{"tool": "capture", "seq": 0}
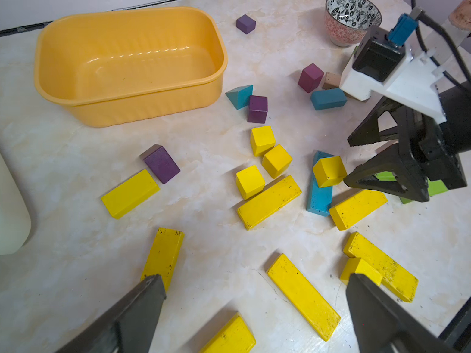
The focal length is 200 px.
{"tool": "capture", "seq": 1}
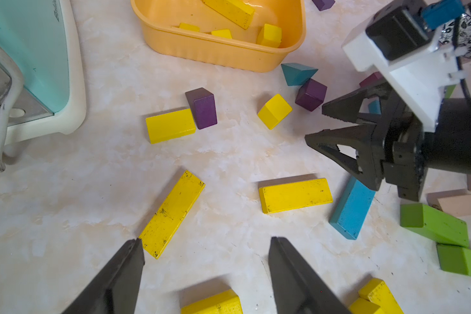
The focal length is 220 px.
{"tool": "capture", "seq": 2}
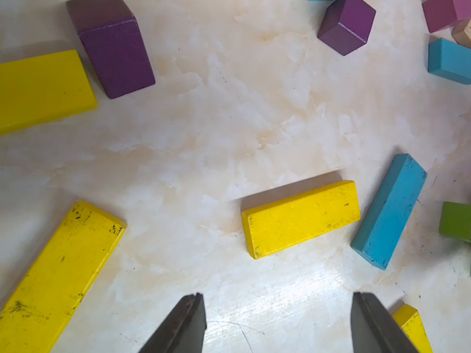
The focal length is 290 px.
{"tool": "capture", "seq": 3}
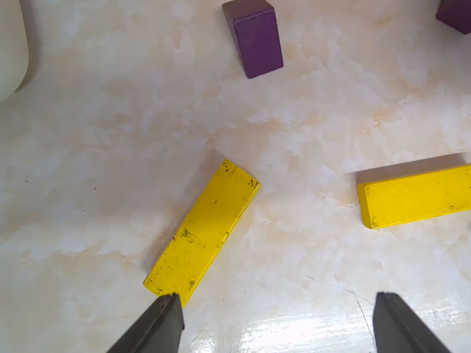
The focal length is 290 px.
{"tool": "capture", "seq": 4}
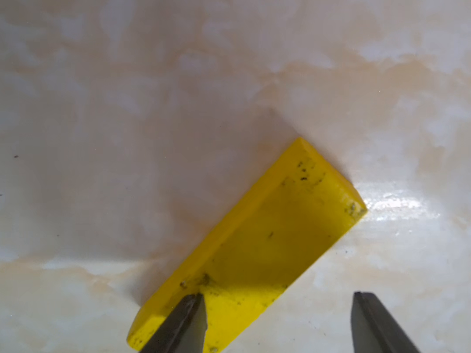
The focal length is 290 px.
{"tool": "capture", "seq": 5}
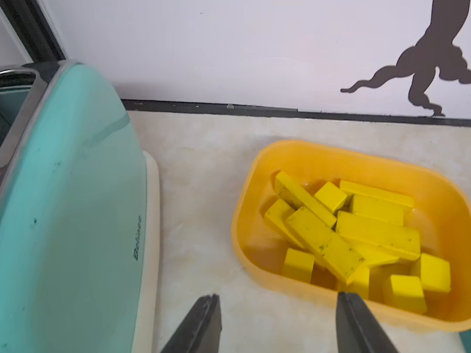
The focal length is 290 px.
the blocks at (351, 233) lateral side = Right.
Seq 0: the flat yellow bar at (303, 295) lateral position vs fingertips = Right by 5.7 centimeters.
